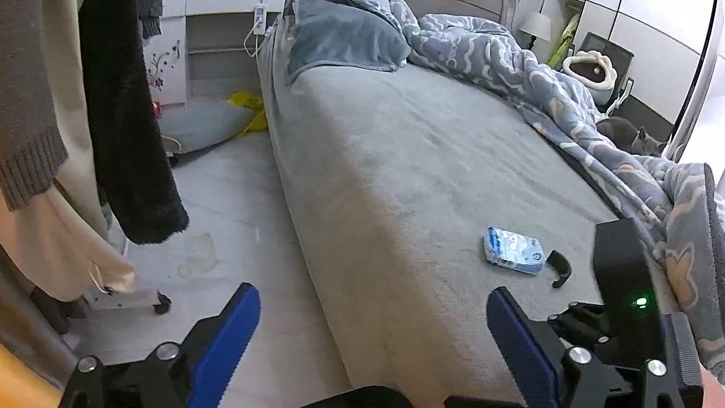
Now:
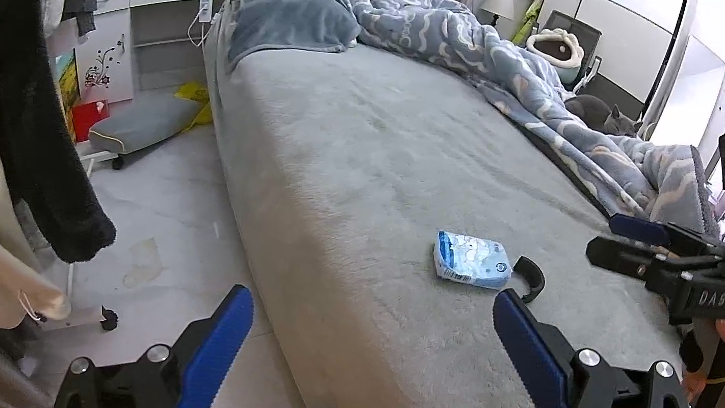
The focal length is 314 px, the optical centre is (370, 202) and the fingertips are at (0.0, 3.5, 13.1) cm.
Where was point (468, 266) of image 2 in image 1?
[511, 254]
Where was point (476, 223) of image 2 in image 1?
[518, 224]
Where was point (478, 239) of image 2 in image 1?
[519, 235]
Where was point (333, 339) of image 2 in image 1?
[398, 313]
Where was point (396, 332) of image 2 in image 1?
[454, 303]
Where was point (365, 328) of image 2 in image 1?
[428, 300]
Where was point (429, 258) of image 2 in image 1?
[480, 247]
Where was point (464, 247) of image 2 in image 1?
[508, 240]
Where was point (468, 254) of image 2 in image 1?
[511, 245]
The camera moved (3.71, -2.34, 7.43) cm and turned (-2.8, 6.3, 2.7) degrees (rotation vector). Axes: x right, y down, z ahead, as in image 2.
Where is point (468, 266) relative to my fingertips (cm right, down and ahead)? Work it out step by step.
Same point in image 1: (511, 254)
Lens distortion: small
Without the rotation = (511, 254) rotated by (2.8, -6.3, -2.7) degrees = (472, 231)
Disparity in y = 231 - 266 = -35 px
Pixels from centre = 231 - 202 = 29 px
Depth = (focal length * move down - pixels from centre * move ahead) / disparity = (314 * (-2.34) - 29 * 7.43) / (-35) = (-734.76 - 215.47) / (-35) = -950.23 / (-35) = 27.1 cm
Right of the camera: about 8.8 cm
Down from the camera: about 5.8 cm
Offset = (right, down, depth) - fingertips = (8.8, 5.8, 27.1) - (0.0, 3.5, 13.1) = (8.8, 2.3, 14.0) cm
Between the fingers? no
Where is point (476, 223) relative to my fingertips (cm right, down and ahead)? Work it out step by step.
Same point in image 1: (518, 224)
Lens distortion: small
Without the rotation = (518, 224) rotated by (2.8, -6.3, -2.7) degrees = (478, 202)
Disparity in y = 202 - 223 = -21 px
Pixels from centre = 202 - 202 = 0 px
Depth = (focal length * move down - pixels from centre * move ahead) / disparity = (314 * (-2.34) - 0 * 7.43) / (-21) = (-734.76 - 0) / (-21) = -734.76 / (-21) = 35.0 cm
Right of the camera: about 12.3 cm
Down from the camera: about 2.4 cm
Offset = (right, down, depth) - fingertips = (12.3, 2.4, 35.0) - (0.0, 3.5, 13.1) = (12.3, -1.1, 21.9) cm
Between the fingers? no
